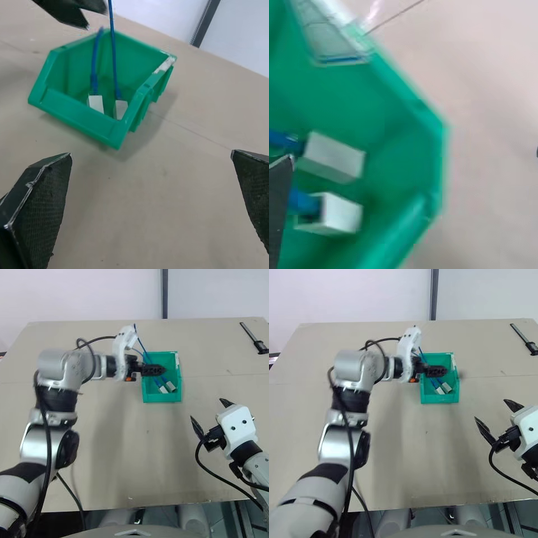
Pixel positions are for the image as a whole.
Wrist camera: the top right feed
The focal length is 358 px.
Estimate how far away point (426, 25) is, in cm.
35.4
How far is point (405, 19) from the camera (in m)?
0.344
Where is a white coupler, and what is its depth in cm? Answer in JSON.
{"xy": [328, 213], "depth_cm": 18.7}
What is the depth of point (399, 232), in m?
0.173
